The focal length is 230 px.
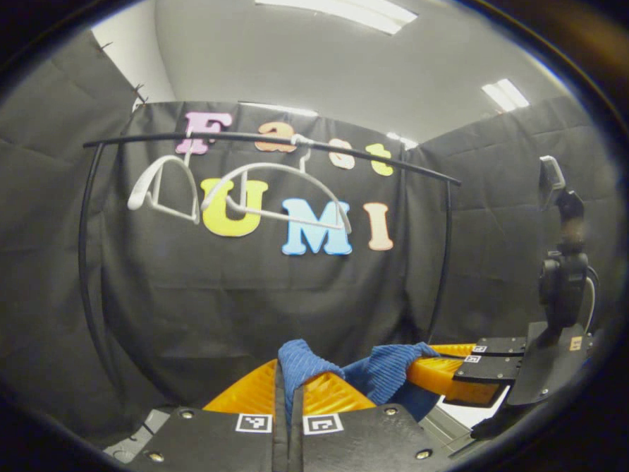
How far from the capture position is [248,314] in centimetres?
88.6

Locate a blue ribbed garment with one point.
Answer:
(380, 377)

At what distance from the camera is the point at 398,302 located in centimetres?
115.0

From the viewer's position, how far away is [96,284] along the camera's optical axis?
23.63 inches

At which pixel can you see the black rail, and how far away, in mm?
[273,140], 399 mm

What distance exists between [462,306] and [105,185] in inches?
79.75

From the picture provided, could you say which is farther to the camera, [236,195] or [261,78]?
[261,78]

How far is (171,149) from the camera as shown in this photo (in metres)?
0.90

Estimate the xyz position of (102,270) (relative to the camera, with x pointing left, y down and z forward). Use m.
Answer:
(0.923, 0.169, 0.651)

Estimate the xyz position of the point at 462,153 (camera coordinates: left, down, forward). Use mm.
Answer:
(-998, -612, 1156)

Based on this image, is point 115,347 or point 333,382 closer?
point 333,382

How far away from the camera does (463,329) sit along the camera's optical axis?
96.9 cm

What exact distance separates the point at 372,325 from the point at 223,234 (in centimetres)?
91.8

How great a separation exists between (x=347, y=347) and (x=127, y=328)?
1076mm

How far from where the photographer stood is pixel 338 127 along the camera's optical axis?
1.21m

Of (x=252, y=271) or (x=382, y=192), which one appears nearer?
(x=252, y=271)

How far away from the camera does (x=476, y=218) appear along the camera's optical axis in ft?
3.65

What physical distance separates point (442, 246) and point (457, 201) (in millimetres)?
369

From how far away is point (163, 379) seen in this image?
0.67 m
